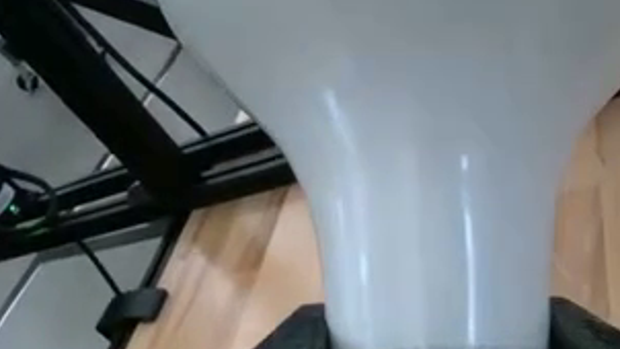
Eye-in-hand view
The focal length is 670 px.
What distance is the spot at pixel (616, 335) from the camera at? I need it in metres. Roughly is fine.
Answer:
The spot at pixel (616, 335) sits about 0.08 metres away.
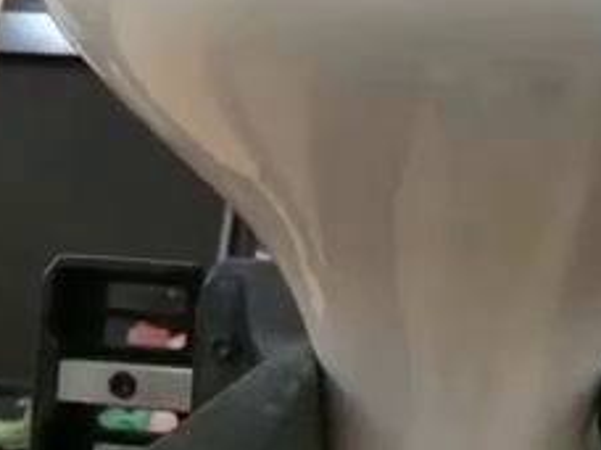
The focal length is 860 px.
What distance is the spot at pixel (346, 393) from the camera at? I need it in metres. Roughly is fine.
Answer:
The spot at pixel (346, 393) sits about 0.09 metres away.
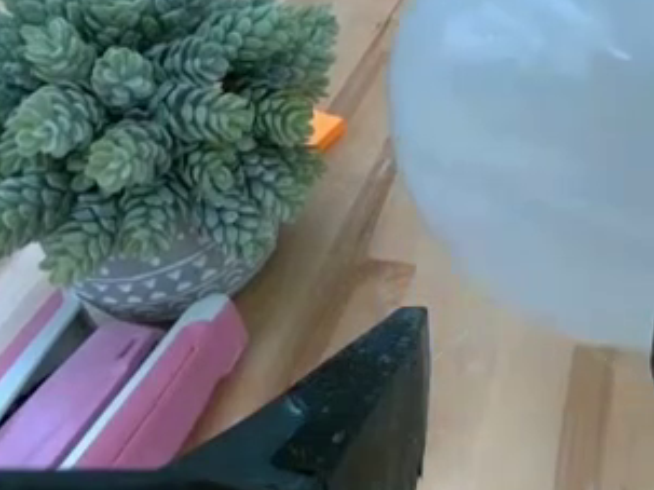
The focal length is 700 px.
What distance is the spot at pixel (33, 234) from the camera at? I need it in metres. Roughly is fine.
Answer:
The spot at pixel (33, 234) sits about 0.23 metres away.
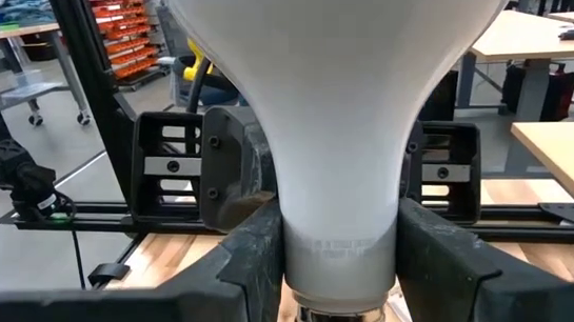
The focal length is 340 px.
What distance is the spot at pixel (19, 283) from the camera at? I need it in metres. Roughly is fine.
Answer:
The spot at pixel (19, 283) sits about 1.75 metres away.
